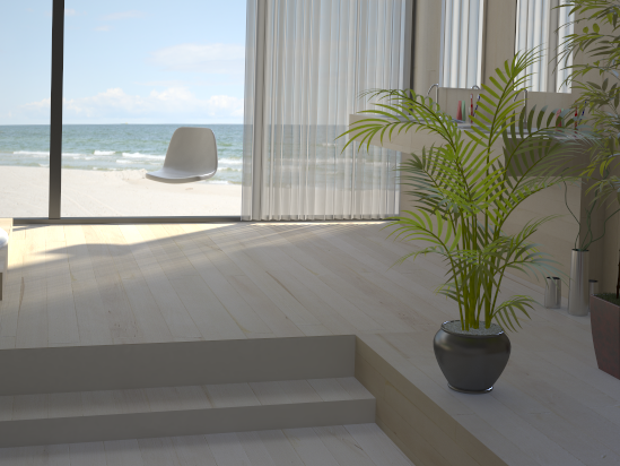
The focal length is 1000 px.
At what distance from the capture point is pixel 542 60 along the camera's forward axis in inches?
208

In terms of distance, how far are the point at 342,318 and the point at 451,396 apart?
106cm

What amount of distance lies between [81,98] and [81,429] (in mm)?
13588

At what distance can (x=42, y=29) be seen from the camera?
53.0 ft

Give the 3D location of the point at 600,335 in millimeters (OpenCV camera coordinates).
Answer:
(1045, 364, 3660)

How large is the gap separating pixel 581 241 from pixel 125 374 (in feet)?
7.26

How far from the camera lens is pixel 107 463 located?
3.42 m

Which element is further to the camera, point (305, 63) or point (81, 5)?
point (81, 5)

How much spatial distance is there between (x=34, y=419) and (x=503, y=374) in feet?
5.37

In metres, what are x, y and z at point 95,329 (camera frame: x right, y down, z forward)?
(-0.85, 0.38, 4.06)

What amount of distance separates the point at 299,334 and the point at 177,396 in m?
0.56

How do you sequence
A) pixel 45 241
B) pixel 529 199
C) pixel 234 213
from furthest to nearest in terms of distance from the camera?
pixel 234 213 → pixel 45 241 → pixel 529 199

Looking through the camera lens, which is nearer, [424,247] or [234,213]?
[424,247]

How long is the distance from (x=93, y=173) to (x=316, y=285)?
12.4 meters

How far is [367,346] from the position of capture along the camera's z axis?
12.9 feet

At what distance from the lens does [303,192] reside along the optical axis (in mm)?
6939

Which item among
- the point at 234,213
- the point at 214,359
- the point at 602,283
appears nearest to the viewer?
the point at 214,359

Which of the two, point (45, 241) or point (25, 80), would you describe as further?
point (25, 80)

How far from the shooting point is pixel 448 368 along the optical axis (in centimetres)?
335

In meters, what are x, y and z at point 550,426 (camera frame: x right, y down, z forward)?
(0.73, 0.58, 3.10)

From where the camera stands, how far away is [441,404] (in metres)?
3.28

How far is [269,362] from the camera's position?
4016 mm

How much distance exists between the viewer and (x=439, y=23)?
21.7ft
